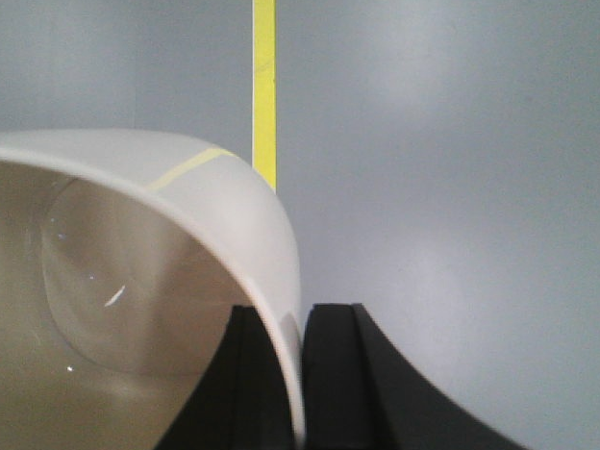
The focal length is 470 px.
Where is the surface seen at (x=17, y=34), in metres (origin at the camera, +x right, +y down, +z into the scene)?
(-0.765, -0.519, 1.278)

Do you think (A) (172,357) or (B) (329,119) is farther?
(B) (329,119)

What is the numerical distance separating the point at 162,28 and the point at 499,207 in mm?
973

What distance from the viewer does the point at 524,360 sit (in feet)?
3.57

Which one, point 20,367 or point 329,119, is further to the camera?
point 329,119

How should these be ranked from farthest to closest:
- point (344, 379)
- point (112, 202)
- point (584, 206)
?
point (584, 206), point (112, 202), point (344, 379)

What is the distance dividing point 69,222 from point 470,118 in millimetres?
1145

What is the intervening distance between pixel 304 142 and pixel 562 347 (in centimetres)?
75.4

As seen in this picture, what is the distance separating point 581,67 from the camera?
3.843ft

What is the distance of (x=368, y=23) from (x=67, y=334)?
1.22m

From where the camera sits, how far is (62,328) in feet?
0.62

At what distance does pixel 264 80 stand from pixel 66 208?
3.671 ft

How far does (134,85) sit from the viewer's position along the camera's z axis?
4.038ft

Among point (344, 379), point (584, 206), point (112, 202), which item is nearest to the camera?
point (344, 379)

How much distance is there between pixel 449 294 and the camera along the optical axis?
1122mm

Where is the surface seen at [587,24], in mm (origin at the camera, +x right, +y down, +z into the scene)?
(723, -505, 1193)

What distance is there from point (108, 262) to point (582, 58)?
4.356 ft

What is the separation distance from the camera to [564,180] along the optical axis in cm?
113.5

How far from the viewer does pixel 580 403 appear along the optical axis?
1063mm

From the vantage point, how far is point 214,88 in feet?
4.00

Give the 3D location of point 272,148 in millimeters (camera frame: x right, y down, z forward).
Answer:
(-69, -193, 1192)

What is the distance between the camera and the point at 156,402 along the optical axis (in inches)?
7.07

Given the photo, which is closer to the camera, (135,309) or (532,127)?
(135,309)
